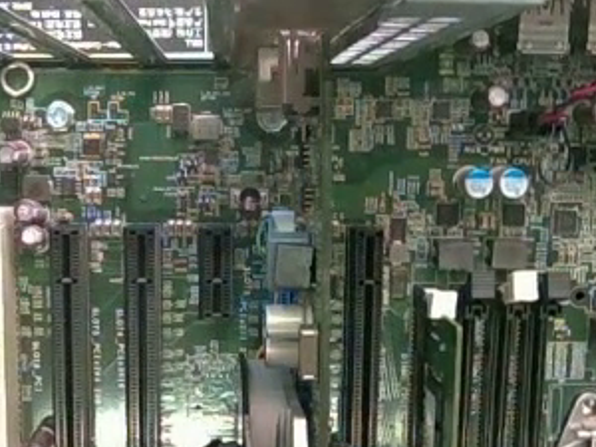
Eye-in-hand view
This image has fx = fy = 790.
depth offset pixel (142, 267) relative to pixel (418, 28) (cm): 8
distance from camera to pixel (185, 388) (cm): 22
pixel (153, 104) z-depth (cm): 21
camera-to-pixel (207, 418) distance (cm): 22
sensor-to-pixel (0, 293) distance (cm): 20
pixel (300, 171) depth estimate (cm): 22
